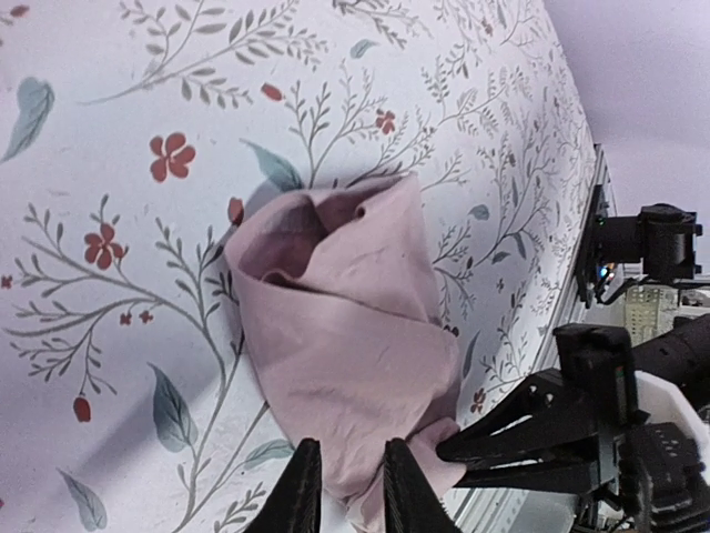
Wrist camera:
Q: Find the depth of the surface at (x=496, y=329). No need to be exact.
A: about 25 cm
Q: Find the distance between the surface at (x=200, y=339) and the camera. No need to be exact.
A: about 12 cm
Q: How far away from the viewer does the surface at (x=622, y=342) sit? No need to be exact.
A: about 14 cm
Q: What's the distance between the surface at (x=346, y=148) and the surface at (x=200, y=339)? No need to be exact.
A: about 10 cm
